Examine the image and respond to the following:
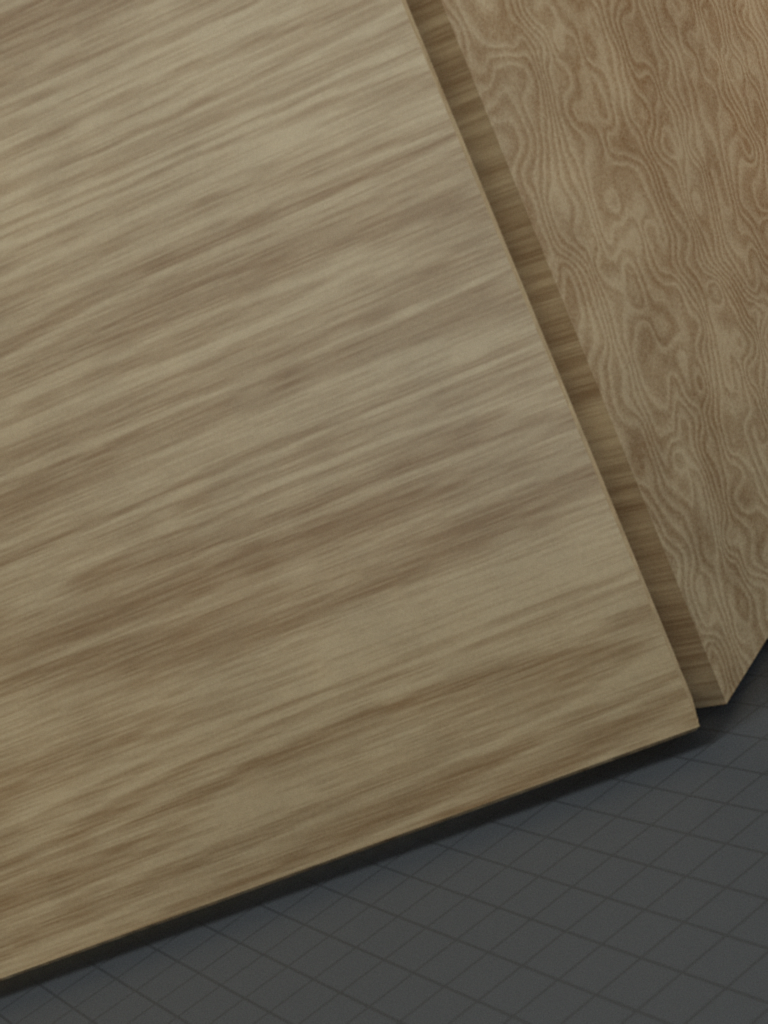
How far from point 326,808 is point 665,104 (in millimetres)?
164

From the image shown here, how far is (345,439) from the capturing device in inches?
12.49

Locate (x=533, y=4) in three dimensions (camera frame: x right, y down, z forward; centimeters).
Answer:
(2.8, -9.6, 33.4)

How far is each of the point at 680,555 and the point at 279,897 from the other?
0.103 m

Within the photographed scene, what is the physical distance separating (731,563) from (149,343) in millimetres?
125

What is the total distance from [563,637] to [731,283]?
0.333 feet

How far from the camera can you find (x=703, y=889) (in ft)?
0.930

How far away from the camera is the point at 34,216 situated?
0.309m

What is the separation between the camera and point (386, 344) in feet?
1.023

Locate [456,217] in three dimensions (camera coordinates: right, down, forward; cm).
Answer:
(1.3, -5.1, 30.5)

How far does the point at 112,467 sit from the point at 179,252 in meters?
0.042

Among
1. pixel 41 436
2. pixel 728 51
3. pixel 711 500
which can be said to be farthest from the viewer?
pixel 728 51

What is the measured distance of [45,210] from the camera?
30.9 centimetres

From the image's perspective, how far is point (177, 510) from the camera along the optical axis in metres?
0.323

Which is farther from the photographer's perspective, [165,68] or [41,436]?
[41,436]

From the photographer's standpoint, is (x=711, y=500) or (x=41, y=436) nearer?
(x=41, y=436)

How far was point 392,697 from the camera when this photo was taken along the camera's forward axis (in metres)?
0.331

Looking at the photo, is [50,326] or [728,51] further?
[728,51]

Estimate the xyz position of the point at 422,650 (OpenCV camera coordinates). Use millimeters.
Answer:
(7, 26, 328)

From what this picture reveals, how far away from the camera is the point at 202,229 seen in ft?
1.010

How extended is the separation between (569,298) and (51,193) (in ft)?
0.310

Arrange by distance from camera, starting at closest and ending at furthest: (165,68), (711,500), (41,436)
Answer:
(165,68) → (41,436) → (711,500)

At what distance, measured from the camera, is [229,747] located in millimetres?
336
